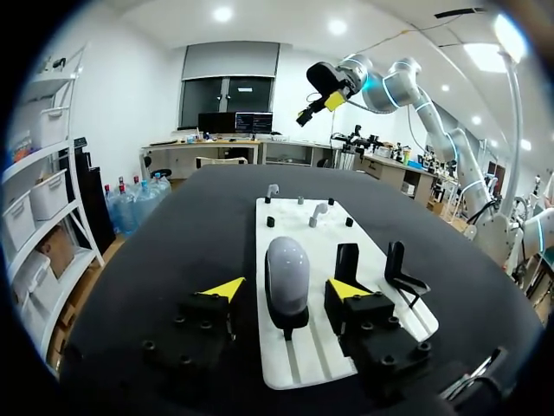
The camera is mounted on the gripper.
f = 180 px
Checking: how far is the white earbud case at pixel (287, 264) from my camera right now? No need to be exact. The camera sees the white earbud case at pixel (287, 264) at a depth of 10 cm.
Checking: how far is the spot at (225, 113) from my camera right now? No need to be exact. The camera sees the spot at (225, 113) at a depth of 225 cm.
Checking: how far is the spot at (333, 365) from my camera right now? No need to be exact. The camera sees the spot at (333, 365) at a depth of 9 cm.
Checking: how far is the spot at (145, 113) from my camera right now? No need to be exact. The camera sees the spot at (145, 113) at a depth of 169 cm.
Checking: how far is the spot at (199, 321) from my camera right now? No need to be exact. The camera sees the spot at (199, 321) at a depth of 7 cm.
